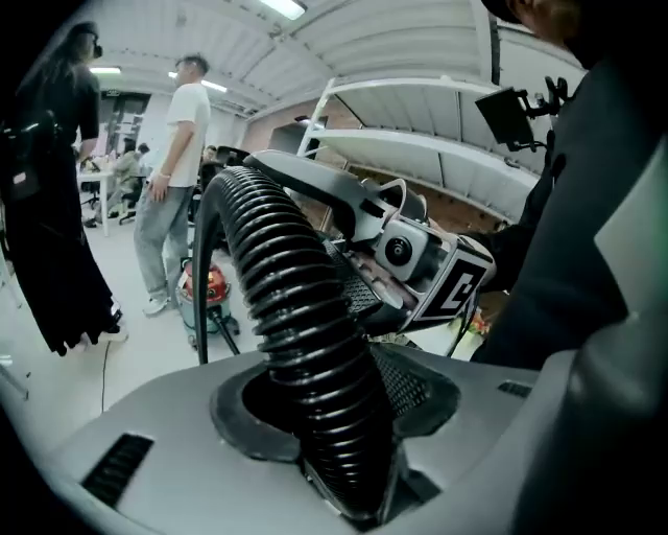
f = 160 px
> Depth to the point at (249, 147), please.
approx. 328.0 cm
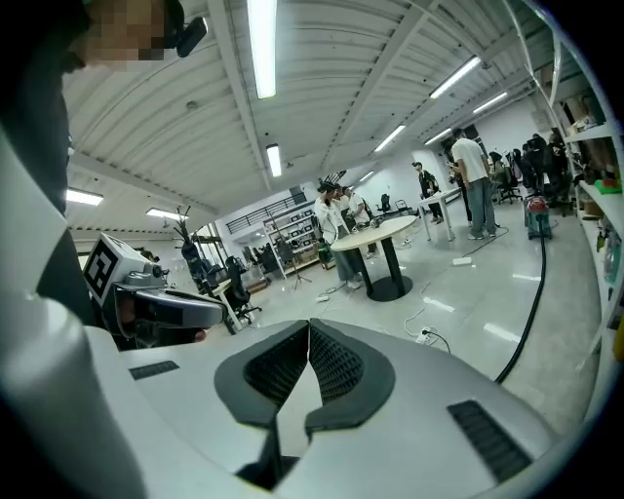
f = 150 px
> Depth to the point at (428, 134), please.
approx. 382.9 cm
